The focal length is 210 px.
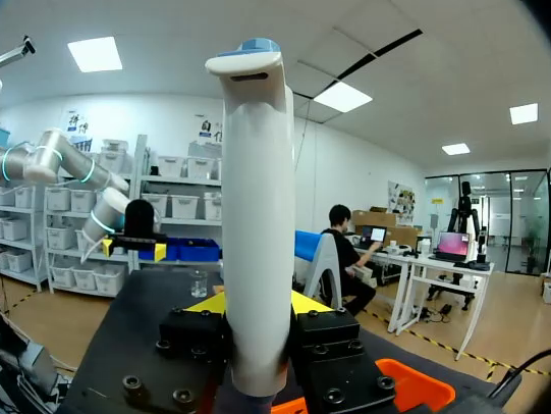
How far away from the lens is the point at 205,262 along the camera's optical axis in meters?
2.03

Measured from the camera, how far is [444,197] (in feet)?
14.53

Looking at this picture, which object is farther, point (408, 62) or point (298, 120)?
point (298, 120)

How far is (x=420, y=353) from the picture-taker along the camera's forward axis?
1150 millimetres

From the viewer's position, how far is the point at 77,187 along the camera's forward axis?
1793mm

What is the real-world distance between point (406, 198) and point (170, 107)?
5124 mm

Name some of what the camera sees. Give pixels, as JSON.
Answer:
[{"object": "white pipette", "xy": [255, 231]}, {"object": "small clear vessel", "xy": [198, 282]}]

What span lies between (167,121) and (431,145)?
15.534 feet

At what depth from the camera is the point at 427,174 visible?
5025 millimetres

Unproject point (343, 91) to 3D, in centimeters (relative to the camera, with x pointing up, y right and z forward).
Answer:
(144.6, 87.2, 232.3)

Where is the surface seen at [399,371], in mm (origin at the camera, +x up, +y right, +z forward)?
(-244, 195, 211)

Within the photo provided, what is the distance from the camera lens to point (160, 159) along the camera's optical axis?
6.522 feet

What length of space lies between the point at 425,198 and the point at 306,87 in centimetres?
479.4

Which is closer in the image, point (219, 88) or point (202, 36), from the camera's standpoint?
point (202, 36)

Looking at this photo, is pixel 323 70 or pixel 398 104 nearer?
pixel 323 70

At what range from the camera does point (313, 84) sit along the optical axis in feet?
7.45

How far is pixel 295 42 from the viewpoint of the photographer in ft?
5.08

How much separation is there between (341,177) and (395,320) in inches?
99.38
